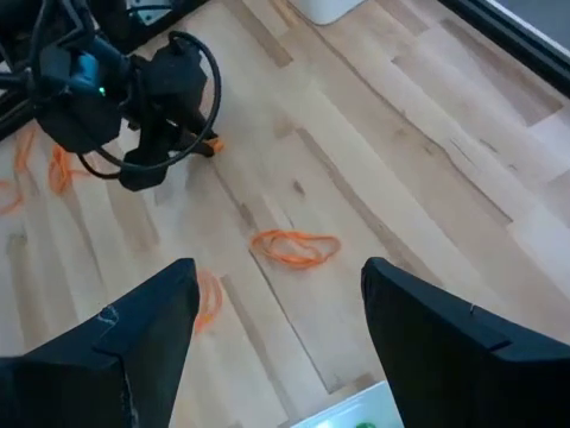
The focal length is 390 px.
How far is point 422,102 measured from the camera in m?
0.450

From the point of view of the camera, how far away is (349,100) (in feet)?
1.552

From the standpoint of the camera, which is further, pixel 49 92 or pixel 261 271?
pixel 261 271

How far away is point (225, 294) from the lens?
0.415 meters

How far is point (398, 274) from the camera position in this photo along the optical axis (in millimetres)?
96

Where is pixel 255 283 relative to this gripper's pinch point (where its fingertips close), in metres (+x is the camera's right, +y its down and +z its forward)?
(-0.032, 0.056, 0.302)

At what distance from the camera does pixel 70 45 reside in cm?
31.0

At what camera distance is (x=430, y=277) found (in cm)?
37.9

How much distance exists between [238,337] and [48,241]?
30.2 cm

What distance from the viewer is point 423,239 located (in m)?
0.393

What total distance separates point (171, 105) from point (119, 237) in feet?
0.608

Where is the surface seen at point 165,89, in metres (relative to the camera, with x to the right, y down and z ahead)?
(-0.122, -0.127, 0.383)

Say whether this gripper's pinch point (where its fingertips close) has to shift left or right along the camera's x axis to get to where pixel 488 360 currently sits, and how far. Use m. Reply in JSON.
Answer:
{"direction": "right", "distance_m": 0.031}

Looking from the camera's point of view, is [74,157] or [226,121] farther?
[74,157]

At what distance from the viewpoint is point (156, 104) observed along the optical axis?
1.307 ft

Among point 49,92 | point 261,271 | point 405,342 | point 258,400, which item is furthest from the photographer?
point 261,271

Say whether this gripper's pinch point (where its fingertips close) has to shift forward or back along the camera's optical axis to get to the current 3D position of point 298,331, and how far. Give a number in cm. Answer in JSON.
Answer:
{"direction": "forward", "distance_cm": 27.6}

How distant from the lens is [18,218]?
0.523 meters

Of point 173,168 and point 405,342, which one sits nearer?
point 405,342

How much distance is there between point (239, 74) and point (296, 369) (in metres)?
0.383

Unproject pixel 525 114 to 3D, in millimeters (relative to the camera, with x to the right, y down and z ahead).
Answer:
(247, -103, 419)

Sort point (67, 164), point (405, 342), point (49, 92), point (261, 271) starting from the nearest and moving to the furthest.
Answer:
point (405, 342) → point (49, 92) → point (261, 271) → point (67, 164)

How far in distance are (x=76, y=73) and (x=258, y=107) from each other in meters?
0.238

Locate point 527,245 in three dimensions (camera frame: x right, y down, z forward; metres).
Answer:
(0.221, 0.029, 0.372)

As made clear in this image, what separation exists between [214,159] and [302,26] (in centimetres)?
22.7

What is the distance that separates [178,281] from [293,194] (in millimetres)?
361

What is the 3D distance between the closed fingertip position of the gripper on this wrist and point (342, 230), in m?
0.310
